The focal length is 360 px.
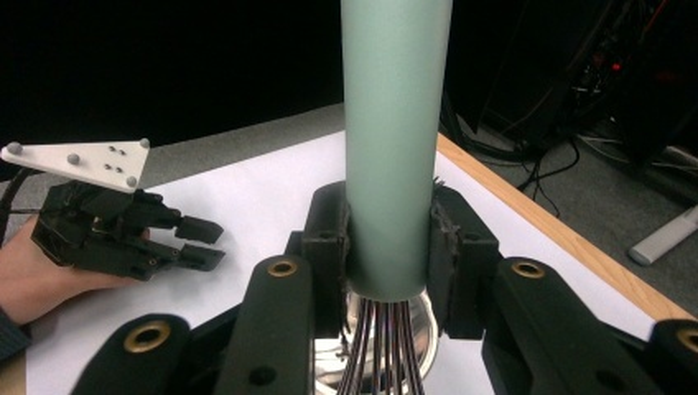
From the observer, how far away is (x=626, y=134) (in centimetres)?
161.3

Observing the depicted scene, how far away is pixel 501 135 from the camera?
5.642 feet

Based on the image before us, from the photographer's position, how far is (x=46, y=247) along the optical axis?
25.1cm

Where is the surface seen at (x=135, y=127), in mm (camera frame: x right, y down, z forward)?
(-701, -229, 1173)

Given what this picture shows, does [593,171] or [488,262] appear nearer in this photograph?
[488,262]

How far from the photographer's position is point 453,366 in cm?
30.4

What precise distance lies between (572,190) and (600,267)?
4.128ft

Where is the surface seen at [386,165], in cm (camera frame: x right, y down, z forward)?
(0.9, -0.7, 8.4)

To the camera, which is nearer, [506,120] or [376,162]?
[376,162]

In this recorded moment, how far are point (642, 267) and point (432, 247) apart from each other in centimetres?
151.5

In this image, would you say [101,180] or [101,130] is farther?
[101,130]

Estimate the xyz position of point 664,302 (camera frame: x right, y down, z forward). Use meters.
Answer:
(0.343, 0.114, 0.386)

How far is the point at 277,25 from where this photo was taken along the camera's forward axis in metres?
1.21

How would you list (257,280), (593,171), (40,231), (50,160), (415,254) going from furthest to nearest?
(593,171)
(40,231)
(50,160)
(415,254)
(257,280)

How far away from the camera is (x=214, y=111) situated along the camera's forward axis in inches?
50.63

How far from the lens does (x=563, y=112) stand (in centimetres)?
154.5

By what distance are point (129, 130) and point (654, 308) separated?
1.35m

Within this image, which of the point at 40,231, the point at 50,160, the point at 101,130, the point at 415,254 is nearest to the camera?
the point at 415,254

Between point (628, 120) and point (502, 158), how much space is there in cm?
62.0

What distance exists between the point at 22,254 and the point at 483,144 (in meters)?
1.60

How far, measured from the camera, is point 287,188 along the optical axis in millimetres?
450

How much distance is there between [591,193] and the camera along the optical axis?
4.855 ft

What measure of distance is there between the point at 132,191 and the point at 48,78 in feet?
3.35
